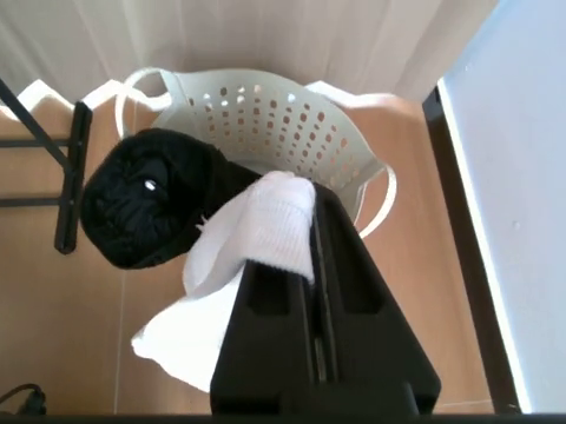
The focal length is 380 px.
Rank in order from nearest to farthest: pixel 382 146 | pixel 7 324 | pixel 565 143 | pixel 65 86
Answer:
pixel 565 143 < pixel 7 324 < pixel 65 86 < pixel 382 146

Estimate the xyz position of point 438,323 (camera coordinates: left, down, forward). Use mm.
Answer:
(-371, 267, 923)

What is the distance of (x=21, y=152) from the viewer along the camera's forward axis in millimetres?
963

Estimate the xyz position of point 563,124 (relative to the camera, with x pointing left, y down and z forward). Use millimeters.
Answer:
(-494, -155, 683)

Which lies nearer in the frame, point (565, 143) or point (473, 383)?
point (565, 143)

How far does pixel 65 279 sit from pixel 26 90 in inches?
20.92

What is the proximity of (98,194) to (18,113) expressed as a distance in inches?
11.59

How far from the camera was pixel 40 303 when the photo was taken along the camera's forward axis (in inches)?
32.98

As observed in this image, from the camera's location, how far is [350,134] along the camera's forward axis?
72.1cm

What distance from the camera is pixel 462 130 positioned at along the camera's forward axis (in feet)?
3.172

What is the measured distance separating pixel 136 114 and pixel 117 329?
0.567 meters

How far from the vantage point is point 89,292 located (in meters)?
0.858

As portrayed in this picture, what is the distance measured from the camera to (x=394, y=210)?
102.1 cm

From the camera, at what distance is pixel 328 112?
0.741m

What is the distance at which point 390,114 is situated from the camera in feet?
3.731

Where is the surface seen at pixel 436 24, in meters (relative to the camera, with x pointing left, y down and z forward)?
(-0.351, -0.428, 0.877)

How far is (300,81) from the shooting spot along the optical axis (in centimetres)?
106.5

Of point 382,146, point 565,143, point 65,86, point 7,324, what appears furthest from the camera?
point 382,146

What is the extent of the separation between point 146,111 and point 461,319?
38.52 inches

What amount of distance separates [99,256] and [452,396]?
871 millimetres

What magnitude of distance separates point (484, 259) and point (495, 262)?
0.033m

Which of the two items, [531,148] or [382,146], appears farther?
[382,146]

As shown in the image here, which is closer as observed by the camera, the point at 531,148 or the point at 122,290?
the point at 531,148
